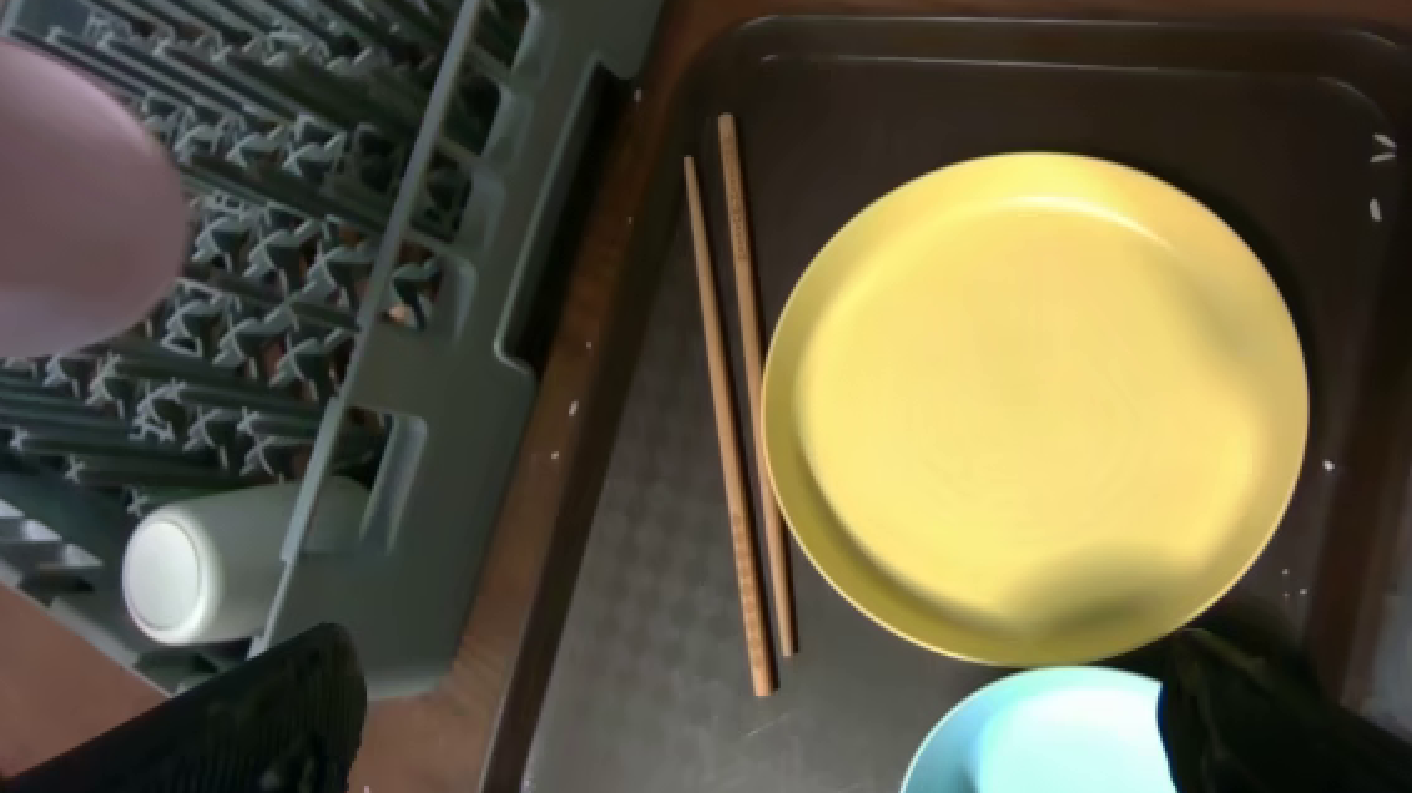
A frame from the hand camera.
viewer distance to the plate at 1039,377 (inches) = 12
the plate at 1039,377 physical width (inches) = 7
